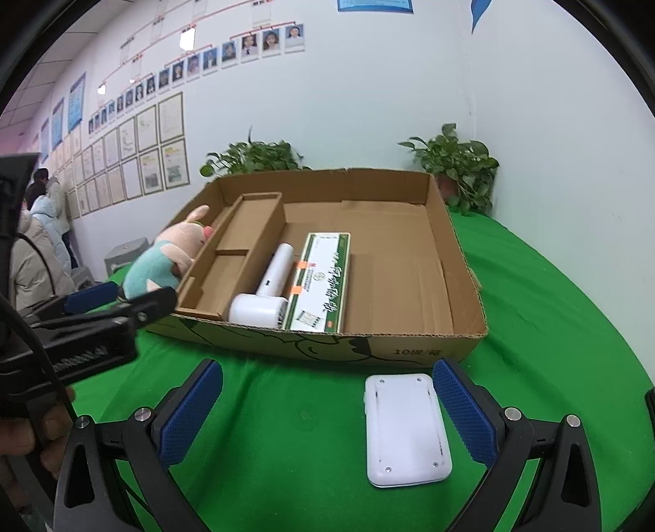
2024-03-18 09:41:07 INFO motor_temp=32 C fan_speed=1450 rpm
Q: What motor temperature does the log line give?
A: 32 C
Q: please estimate depth for the corrugated cardboard box @ column 459, row 263
A: 281 mm.
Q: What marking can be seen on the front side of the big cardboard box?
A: It has a dark line drawing that looks like part of a cartoon face, along with some small printed writing.
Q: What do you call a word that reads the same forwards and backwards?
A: A word that reads the same both ways is called a palindrome.
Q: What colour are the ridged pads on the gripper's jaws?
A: The ridged pads are blue.
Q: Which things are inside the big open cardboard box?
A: It holds a smaller cardboard tray, a white cylindrical object with a handle-like part, and a green and white package.
Q: Is the spot at pixel column 322, row 207 nearer to the point the photo was taken from than the spot at pixel column 245, row 414? Return a boolean.
A: False
Q: Is the spot at pixel column 488, row 219 at less than 400 mm from the camera? Return a boolean.
A: False
Q: How far does the spot at pixel column 488, row 219 sit from the corrugated cardboard box @ column 459, row 263?
A: 765 mm.
